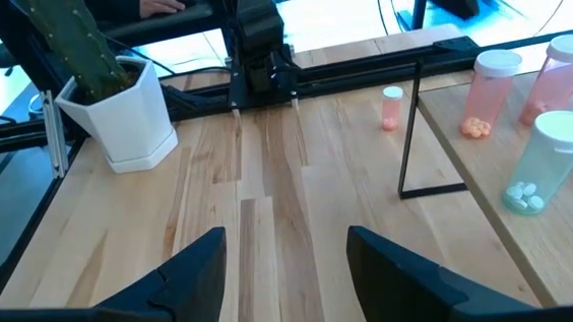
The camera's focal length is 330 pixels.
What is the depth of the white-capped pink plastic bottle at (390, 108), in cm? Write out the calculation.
True size ≈ 6.6 cm
Endpoints: (389, 130), (393, 86)
Size in the image = sqrt((393 - 389)^2 + (130 - 86)^2) = 44 px
Depth = focal length * true size / size in the image = 330 * 6.6 / 44 = 49.5 cm
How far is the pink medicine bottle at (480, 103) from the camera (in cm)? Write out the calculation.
True size ≈ 6.6 cm
Endpoints: (466, 137), (503, 50)
Size in the image = sqrt((503 - 466)^2 + (137 - 50)^2) = 95 px
Depth = focal length * true size / size in the image = 330 * 6.6 / 95 = 22.9 cm
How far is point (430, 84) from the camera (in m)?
0.562
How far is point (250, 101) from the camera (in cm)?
58.2
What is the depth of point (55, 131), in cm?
57.5
